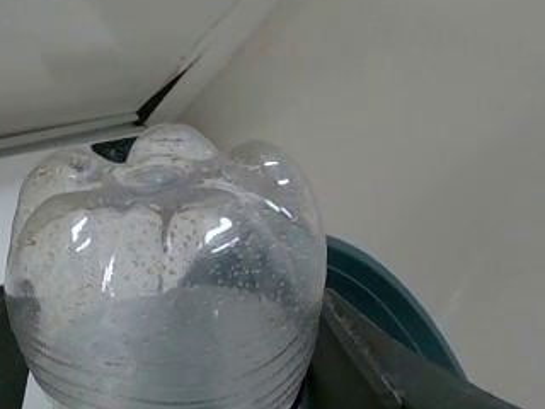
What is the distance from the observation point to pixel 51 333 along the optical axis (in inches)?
4.00

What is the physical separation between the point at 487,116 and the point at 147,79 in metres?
0.330

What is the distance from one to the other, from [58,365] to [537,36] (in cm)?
55.4

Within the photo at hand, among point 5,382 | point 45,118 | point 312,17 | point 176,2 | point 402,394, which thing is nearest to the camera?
point 402,394

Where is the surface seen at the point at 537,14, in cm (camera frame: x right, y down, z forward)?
(21.1, -15.2, 56.8)

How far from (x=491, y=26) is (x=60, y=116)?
0.398 meters

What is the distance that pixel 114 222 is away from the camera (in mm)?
101

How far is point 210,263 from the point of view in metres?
0.099

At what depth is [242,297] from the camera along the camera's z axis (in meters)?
0.103

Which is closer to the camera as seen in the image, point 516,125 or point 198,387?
point 198,387

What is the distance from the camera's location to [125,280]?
9.7 cm

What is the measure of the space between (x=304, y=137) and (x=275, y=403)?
1.996ft

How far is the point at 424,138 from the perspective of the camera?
64.3 cm

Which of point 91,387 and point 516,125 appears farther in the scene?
point 516,125

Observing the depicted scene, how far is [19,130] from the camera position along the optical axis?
0.614 meters

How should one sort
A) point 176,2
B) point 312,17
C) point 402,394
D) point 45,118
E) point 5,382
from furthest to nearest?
point 312,17 → point 45,118 → point 176,2 → point 5,382 → point 402,394

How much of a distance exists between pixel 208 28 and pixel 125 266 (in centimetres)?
59.3

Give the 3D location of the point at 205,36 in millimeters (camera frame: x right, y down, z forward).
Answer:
(-68, -167, 671)

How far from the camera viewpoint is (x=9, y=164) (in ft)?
1.924

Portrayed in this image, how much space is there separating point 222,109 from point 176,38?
0.134 m

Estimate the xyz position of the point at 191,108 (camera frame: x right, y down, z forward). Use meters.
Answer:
(-0.096, -0.112, 0.781)

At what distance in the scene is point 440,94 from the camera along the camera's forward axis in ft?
2.052

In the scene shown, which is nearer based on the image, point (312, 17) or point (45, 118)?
point (45, 118)
